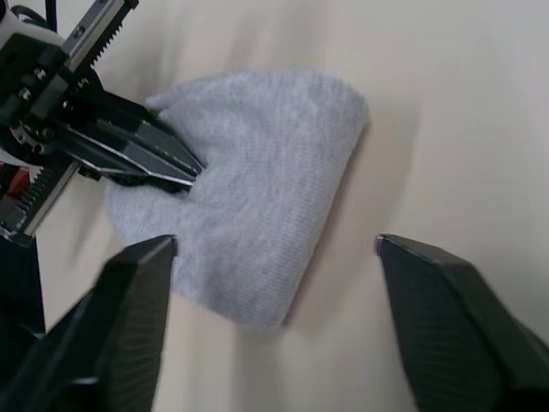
Say which is nearer to the lens: pixel (x=40, y=185) or pixel (x=178, y=74).
It's pixel (x=40, y=185).

Is it more than 0.07 metres from the camera to pixel (x=412, y=112)? (yes/no)
Yes

Range to pixel (x=240, y=58)?
About 0.207 metres.

